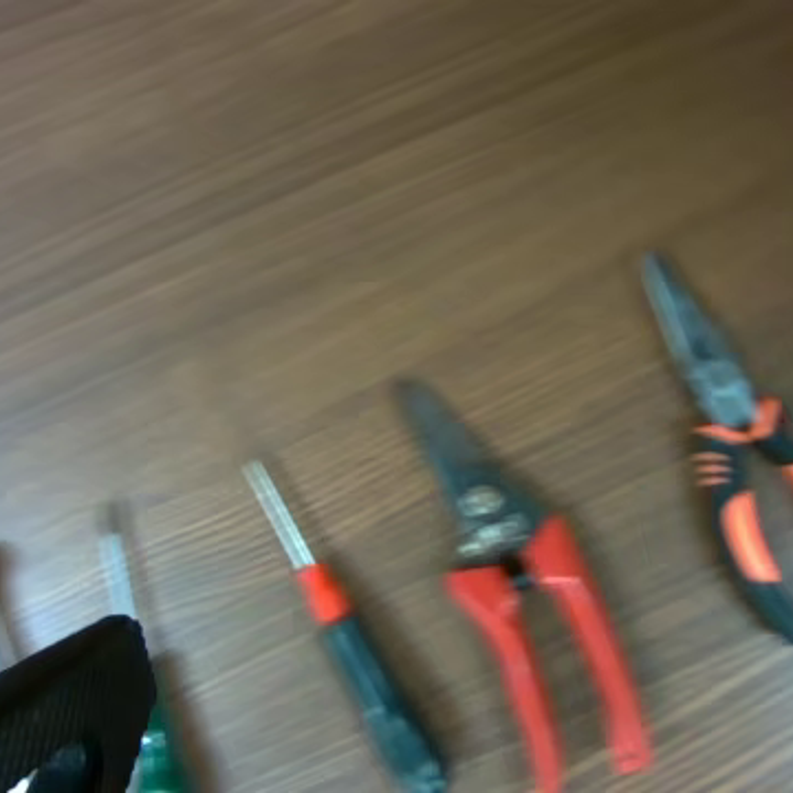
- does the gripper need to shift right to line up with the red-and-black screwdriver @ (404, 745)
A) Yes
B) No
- B) No
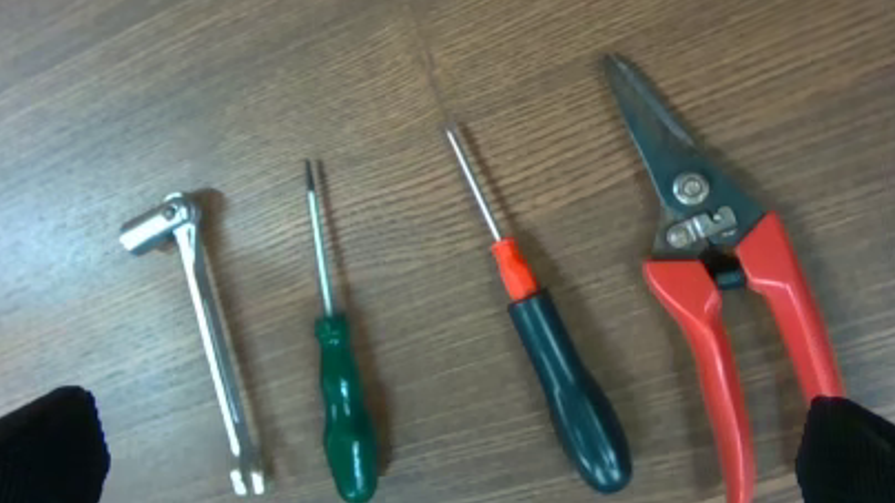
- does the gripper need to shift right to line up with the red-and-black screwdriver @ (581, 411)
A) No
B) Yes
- B) Yes
